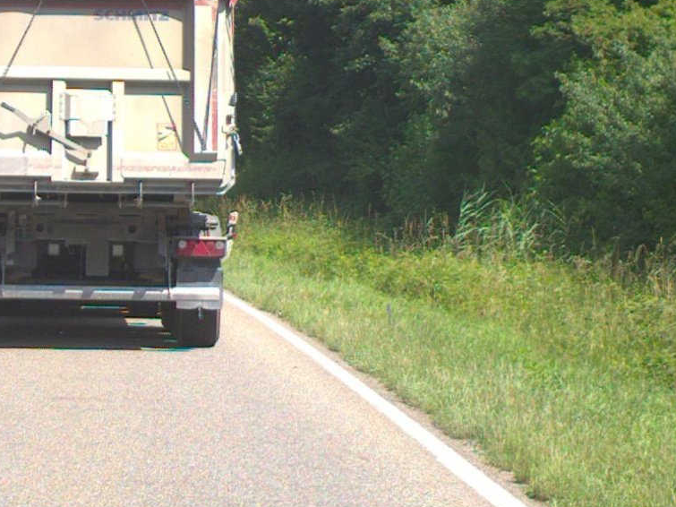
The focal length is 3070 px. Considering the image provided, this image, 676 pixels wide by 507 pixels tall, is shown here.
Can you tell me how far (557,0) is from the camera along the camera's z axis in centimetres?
4795

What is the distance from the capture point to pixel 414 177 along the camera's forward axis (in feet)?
197

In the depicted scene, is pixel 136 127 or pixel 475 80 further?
pixel 475 80

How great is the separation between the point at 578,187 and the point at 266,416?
80.2 ft

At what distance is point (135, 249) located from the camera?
2641 centimetres

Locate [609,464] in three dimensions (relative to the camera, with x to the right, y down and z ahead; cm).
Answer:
(136, 105, 1557)

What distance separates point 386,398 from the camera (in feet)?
70.7

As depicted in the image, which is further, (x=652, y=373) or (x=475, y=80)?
(x=475, y=80)

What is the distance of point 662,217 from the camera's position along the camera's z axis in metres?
40.2

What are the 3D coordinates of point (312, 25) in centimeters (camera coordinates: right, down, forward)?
(-58, -505, 6847)

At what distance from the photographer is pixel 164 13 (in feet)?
85.7

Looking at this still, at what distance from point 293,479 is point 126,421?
379 centimetres

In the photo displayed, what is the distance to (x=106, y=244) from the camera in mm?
26432

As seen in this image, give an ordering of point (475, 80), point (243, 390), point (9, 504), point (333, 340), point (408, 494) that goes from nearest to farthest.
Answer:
point (9, 504)
point (408, 494)
point (243, 390)
point (333, 340)
point (475, 80)

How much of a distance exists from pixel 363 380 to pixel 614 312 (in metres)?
6.65

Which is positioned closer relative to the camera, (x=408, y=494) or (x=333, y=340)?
(x=408, y=494)

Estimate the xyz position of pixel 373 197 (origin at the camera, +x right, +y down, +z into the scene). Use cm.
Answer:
(75, -117, 6481)

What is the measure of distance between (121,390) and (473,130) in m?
30.2

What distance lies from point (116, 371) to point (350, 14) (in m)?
42.2

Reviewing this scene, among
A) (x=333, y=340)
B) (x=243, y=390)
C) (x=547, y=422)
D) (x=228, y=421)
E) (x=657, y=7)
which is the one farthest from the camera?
(x=657, y=7)

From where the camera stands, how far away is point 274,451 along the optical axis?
57.2ft

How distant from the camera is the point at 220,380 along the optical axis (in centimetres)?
2328

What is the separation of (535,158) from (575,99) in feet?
4.64
